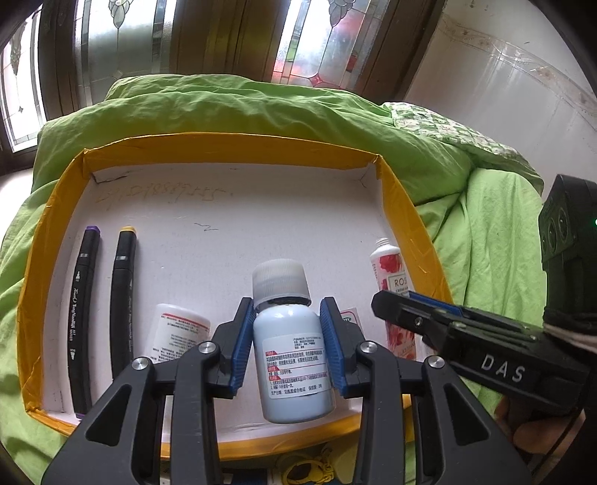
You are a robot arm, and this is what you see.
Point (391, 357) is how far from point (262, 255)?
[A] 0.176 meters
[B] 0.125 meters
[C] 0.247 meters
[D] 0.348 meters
B
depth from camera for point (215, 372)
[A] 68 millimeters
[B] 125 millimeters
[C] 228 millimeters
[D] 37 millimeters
A
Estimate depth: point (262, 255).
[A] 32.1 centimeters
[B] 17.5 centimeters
B
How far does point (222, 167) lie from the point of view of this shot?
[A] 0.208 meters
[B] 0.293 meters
A
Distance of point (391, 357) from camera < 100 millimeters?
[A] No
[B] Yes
B
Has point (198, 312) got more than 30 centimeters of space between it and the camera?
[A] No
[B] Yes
A
